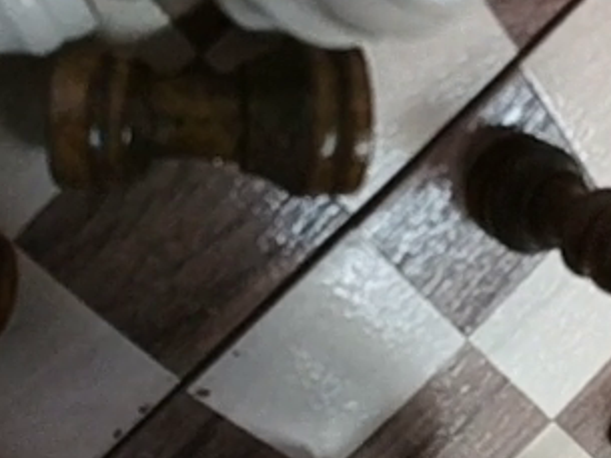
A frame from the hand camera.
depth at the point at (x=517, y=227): 3.2 inches
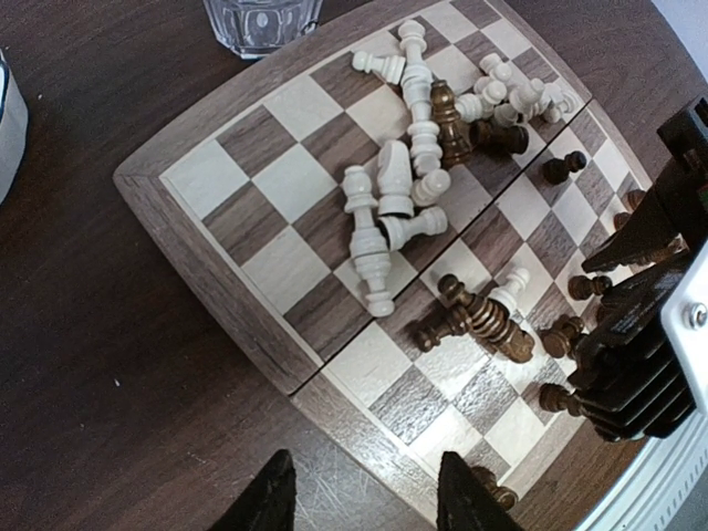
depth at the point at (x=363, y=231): 6.4 inches
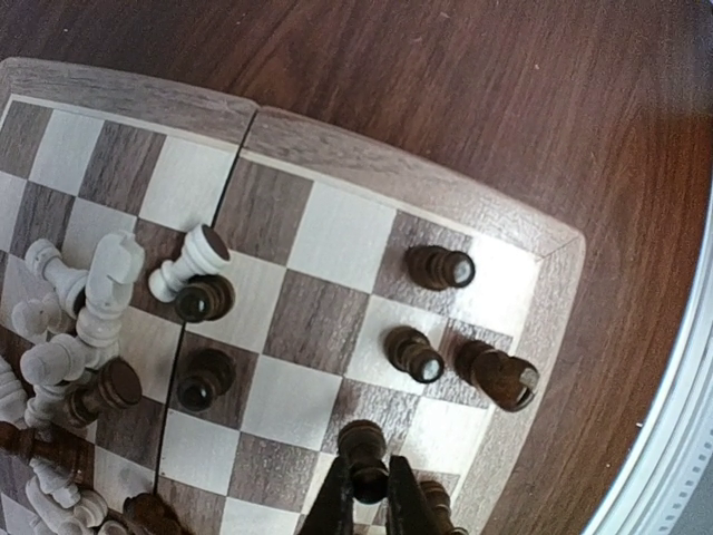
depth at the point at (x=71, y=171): 4.3 inches
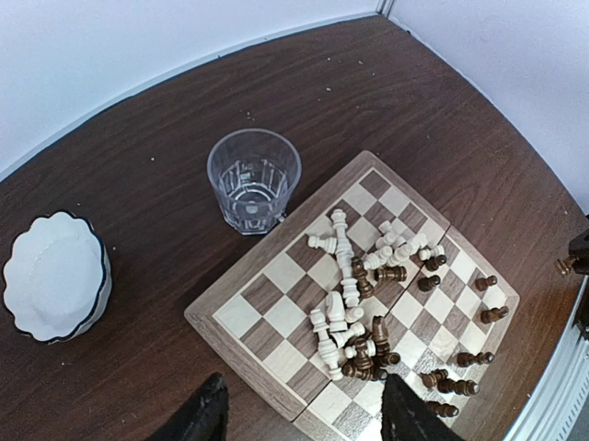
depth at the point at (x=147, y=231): 12.5 inches
